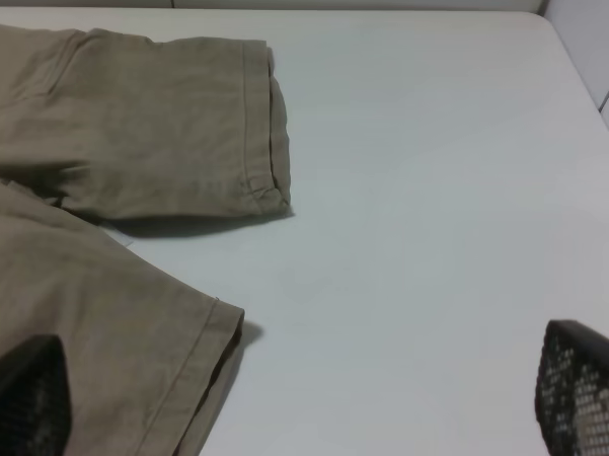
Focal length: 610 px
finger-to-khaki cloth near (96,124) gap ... 0.402 m.
